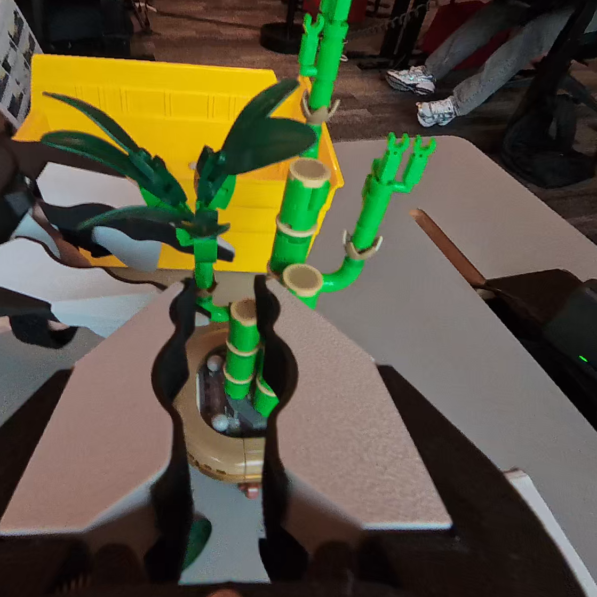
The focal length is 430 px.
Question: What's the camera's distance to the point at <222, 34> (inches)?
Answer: 117.1 in

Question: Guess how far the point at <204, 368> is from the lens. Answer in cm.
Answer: 26.0 cm

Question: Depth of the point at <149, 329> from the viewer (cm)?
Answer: 10.2 cm

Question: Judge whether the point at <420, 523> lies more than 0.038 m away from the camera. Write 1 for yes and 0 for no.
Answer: 1

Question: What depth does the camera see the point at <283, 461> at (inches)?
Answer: 2.9 in

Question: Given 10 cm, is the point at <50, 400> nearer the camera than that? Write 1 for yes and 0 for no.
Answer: 1

